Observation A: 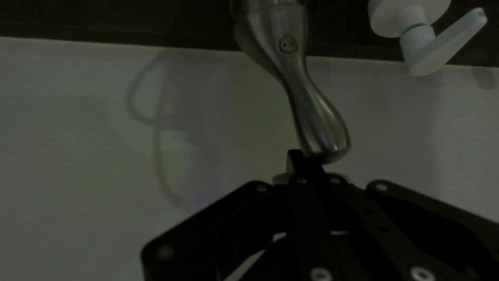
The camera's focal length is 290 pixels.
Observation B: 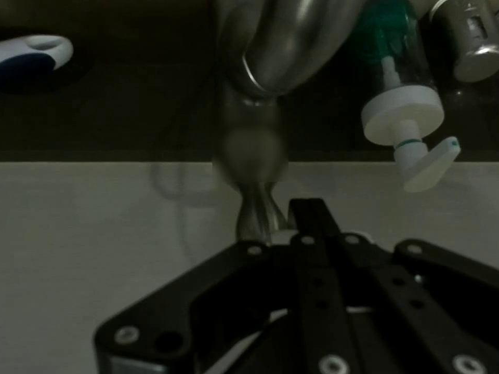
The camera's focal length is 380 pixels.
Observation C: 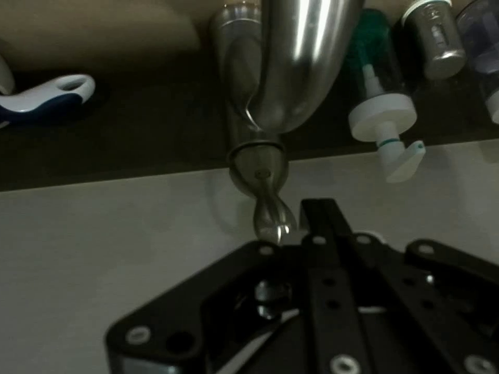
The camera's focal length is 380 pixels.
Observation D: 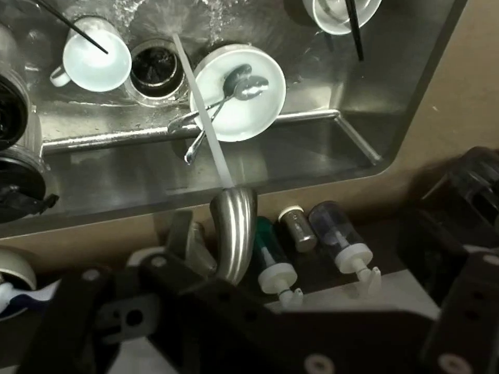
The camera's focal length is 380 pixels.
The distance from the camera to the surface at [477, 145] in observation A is 32.2cm.
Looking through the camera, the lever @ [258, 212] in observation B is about 22.2cm away.
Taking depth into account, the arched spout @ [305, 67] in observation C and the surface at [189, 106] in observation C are 29.3cm apart.
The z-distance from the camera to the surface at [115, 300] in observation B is 33.5cm.
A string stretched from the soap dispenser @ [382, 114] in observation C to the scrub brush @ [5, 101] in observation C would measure 34.1cm.
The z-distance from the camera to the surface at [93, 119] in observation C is 42.3cm.
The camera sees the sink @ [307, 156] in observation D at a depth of 70.6cm.
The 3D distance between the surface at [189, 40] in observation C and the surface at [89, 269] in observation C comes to 25.9cm.
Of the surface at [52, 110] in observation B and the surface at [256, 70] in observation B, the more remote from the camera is the surface at [52, 110] in observation B.
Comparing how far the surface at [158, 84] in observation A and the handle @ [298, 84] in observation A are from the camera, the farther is the surface at [158, 84] in observation A.
